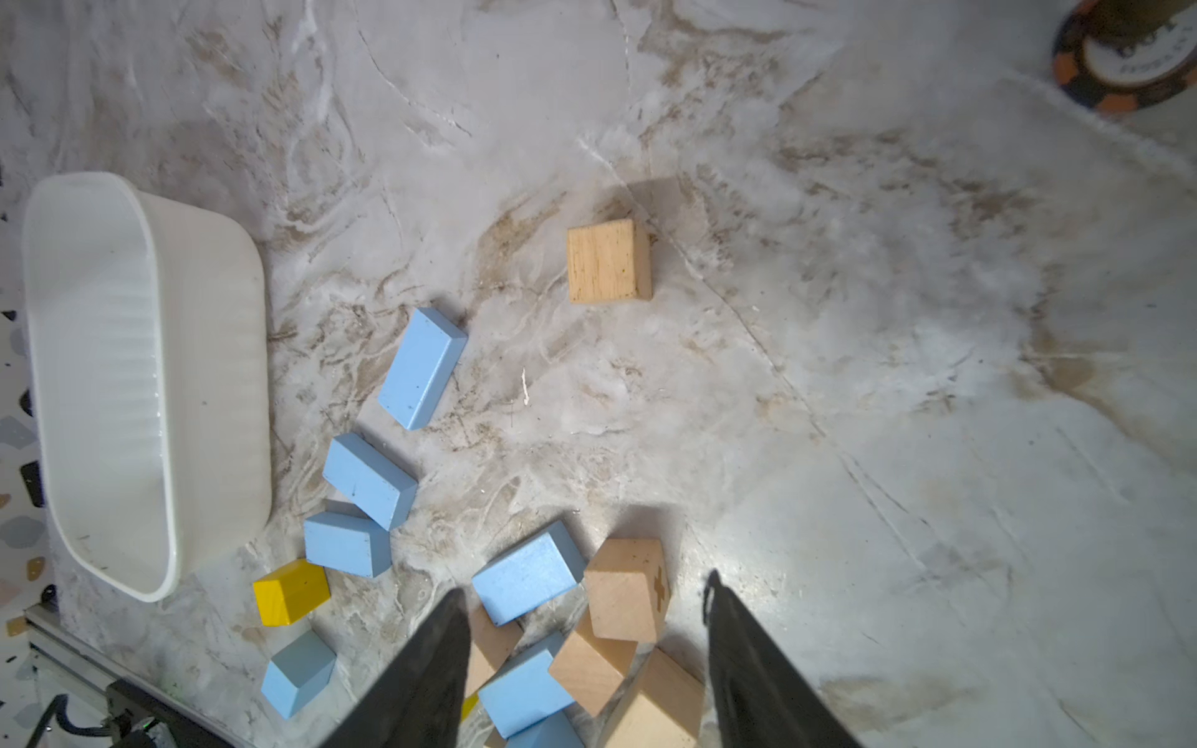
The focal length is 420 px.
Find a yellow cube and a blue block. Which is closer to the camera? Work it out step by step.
Yellow cube: pixel (293, 590), depth ≈ 28.2 cm
Blue block: pixel (434, 341), depth ≈ 22.8 cm
Compare the depths: 22.8 < 28.2
Closer to the camera: blue block
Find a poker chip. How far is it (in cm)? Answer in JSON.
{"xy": [1086, 66], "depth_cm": 13.5}
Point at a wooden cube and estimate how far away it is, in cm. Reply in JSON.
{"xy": [608, 247], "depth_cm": 17.1}
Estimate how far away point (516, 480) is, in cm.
23.4
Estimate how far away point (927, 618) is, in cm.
16.8
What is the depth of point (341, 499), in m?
0.288
